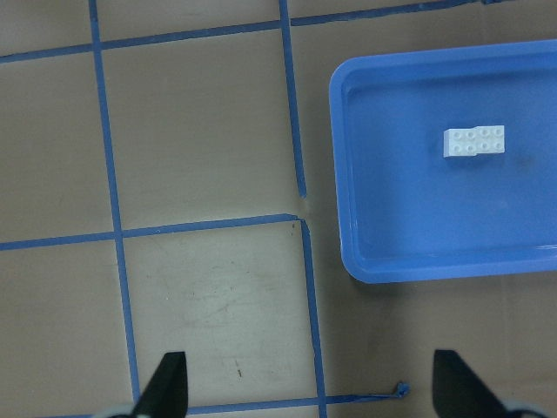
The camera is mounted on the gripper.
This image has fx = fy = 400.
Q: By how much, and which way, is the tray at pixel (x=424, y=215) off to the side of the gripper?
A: right 163 mm
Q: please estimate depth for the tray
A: 501 mm
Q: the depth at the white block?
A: 474 mm
